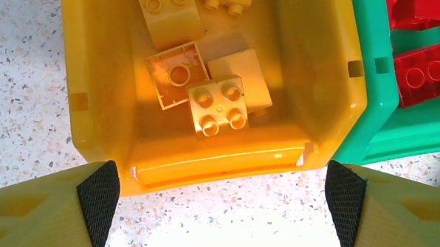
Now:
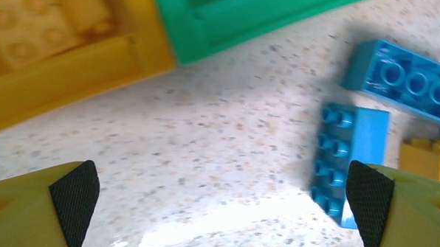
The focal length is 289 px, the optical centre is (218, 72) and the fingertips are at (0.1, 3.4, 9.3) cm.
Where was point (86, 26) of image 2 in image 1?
[254, 111]
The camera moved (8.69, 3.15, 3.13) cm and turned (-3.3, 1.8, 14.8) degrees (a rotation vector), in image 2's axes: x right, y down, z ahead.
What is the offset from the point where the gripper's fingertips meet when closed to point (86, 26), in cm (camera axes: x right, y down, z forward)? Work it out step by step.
Same point in image 1: (254, 111)
Lens distortion: small
Without the rotation = (254, 111) rotated by (3.3, -1.8, -14.8) degrees = (251, 85)
Disparity in x = 251 - 86 = 165 px
Pixels from centre = 251 - 218 = 33 px
Depth = (focal length * move right - pixels from centre * move ahead) / disparity = (289 * 8.69 - 33 * 3.13) / 165 = (2511.41 - 103.29) / 165 = 2408.12 / 165 = 14.6 cm
Right of the camera = (x - centre x) * depth / focal length = (86 - 218) * 14.6 / 289 = -6.7 cm
Down from the camera = (y - centre y) * depth / focal length = (26 - 72) * 14.6 / 289 = -2.3 cm
From the fingertips = (right, down, depth) - fingertips = (-6.7, -2.3, 14.6) - (0.1, 3.4, 9.3) = (-6.8, -5.7, 5.3) cm
Is that point where the fingertips would close? no
